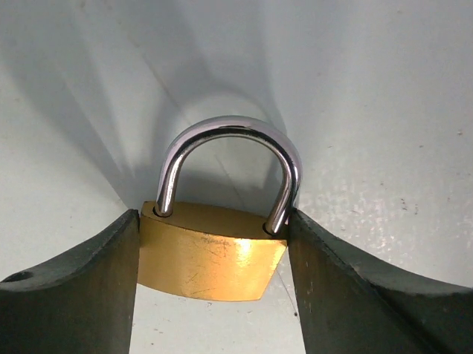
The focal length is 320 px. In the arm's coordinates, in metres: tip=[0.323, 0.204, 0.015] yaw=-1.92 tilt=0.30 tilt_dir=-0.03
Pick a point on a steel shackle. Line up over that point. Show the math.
Steel shackle: at (223, 126)
Spot straight below the gripper: (217, 216)
Error right in the picture ≈ 0.003 m
Error up in the picture ≈ 0.048 m
Picture right, in the arm's axes = (cos(yaw), sin(yaw)) = (cos(-1.92), sin(-1.92)) = (-0.342, -0.940)
Picture up, in the arm's axes = (-sin(yaw), cos(yaw)) = (0.940, -0.342)
Move = error right × picture right + error up × picture up = 0.003 × (-0.342, -0.940) + 0.048 × (0.940, -0.342) = (0.044, -0.019) m
New position = tip + move = (0.323, 0.204) + (0.044, -0.019) = (0.367, 0.185) m
Distance to move = √(0.044² + (-0.019)²) = 0.048 m
Lined up before the move (within 0.02 m)? 0.048 ≥ 0.02, so no
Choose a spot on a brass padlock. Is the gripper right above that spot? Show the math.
Brass padlock: at (212, 250)
Spot straight below the gripper: (217, 216)
Error right in the picture ≈ 0.000 m
Error up in the picture ≈ -0.003 m
Picture right, in the arm's axes = (cos(yaw), sin(yaw)) = (cos(-1.92), sin(-1.92)) = (-0.342, -0.940)
Picture up, in the arm's axes = (-sin(yaw), cos(yaw)) = (0.940, -0.342)
Move = error right × picture right + error up × picture up = 0.000 × (-0.342, -0.940) + (-0.003) × (0.940, -0.342) = (-0.003, 0.001) m
New position = tip + move = (0.323, 0.204) + (-0.003, 0.001) = (0.320, 0.205) m
Distance to move = √((-0.003)² + 0.001²) = 0.003 m
Lined up (within 0.02 m)? 0.003 < 0.02, so yes
